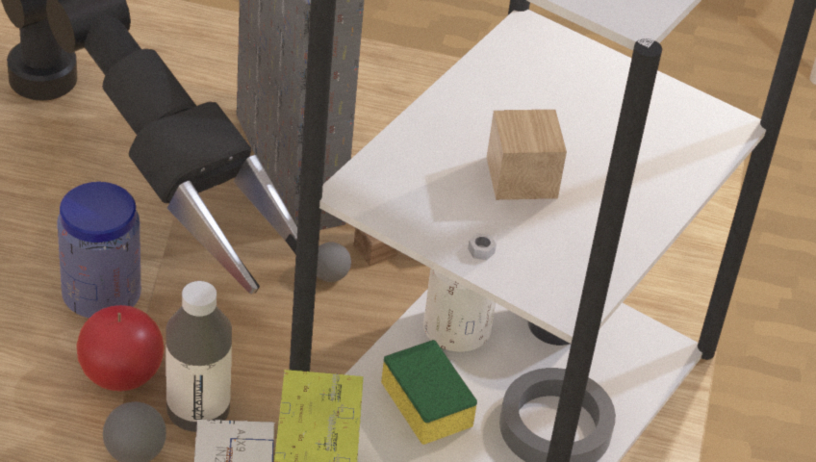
Measured from the camera, the jar at pixel x=99, y=247 is 1.78 metres away.
Measured from the camera, the spot at pixel x=271, y=93 is 1.92 metres away.
Measured from the camera, the ball at pixel x=333, y=262 is 1.89 metres away.
Measured from the camera, the spot at pixel x=328, y=82 is 1.48 metres away.
